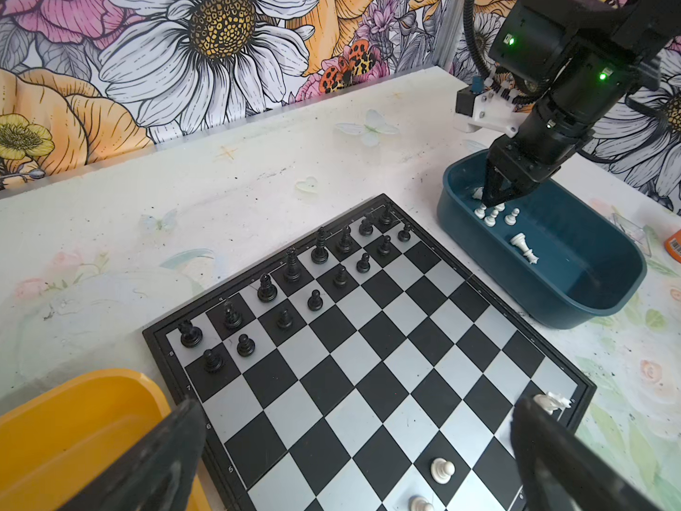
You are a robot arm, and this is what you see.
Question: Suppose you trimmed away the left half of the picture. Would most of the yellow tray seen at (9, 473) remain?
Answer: no

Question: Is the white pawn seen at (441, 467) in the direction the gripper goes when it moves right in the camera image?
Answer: yes

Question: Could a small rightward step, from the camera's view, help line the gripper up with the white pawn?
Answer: yes

